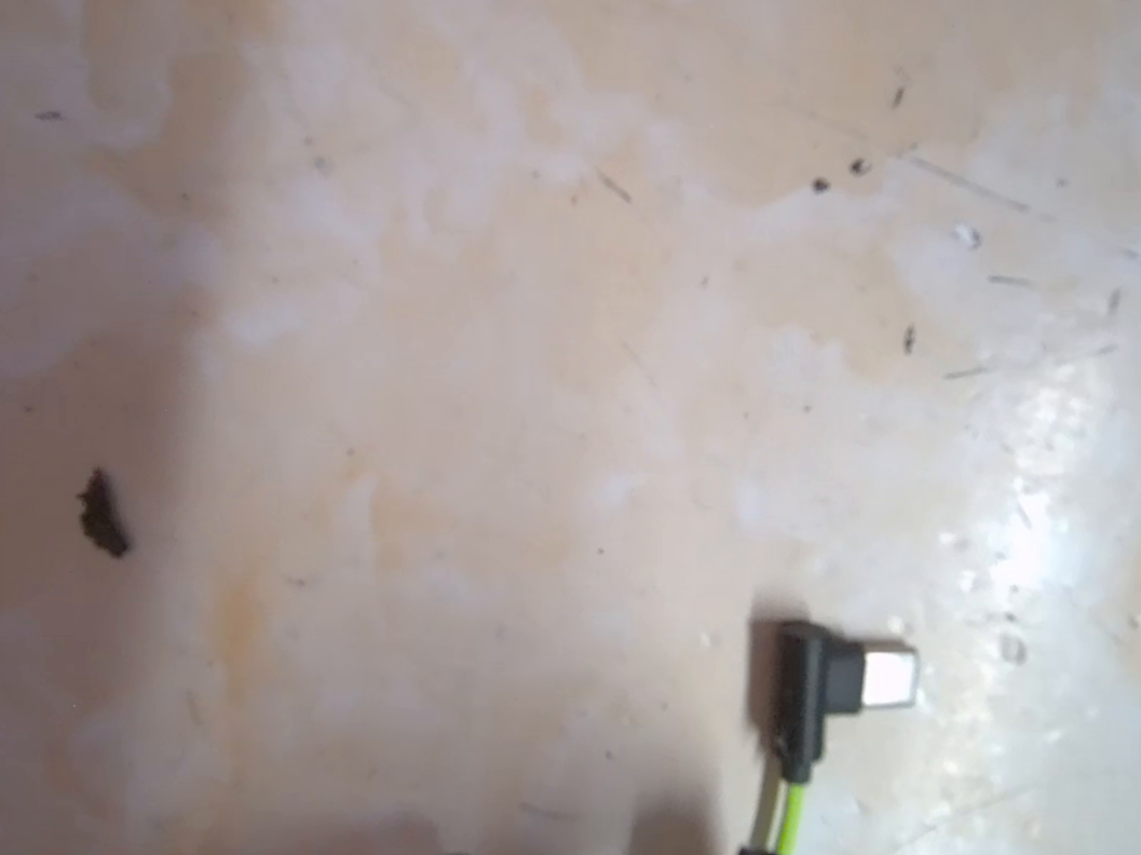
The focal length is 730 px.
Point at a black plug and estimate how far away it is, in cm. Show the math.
Location: (841, 676)
Endpoints: (775, 702), (910, 704)
Apparent span = √((910 - 775)² + (704 - 702)²) = 135 px
Real span ≈ 2.0 cm
Distance from the camera = focal length · real span / apparent span = 730 · 2.0 / 135 = 10.8 cm
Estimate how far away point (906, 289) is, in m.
0.099
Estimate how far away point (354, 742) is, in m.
0.104
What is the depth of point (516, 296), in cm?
9.9
